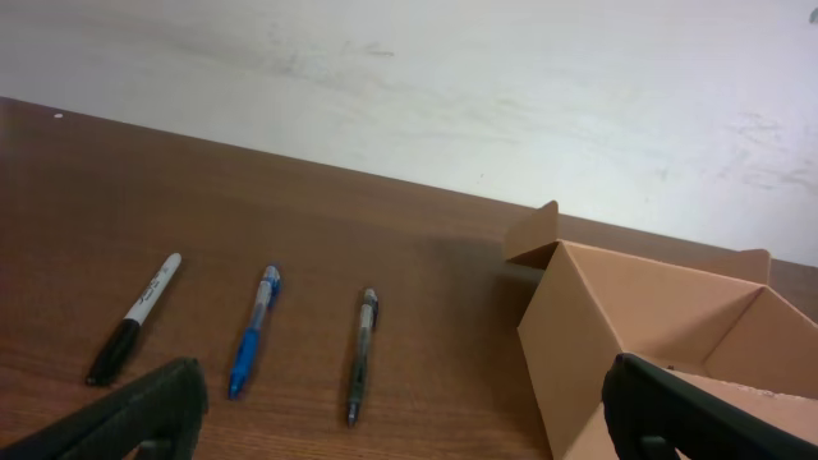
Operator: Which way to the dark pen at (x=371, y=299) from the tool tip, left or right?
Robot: left
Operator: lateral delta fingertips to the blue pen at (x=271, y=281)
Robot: left by 121 mm
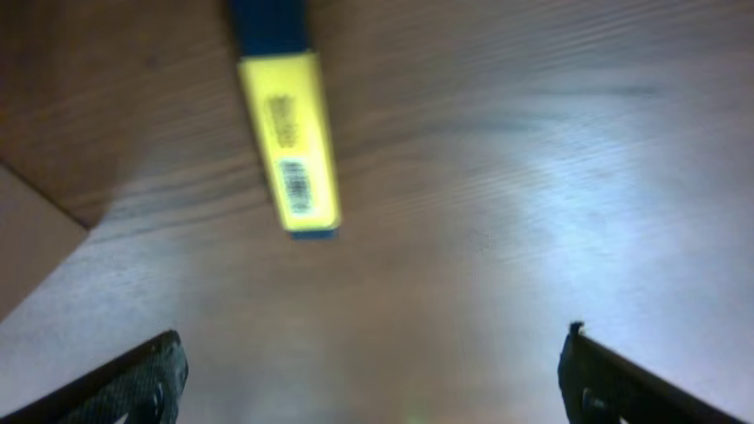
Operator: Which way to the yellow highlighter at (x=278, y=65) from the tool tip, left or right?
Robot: left
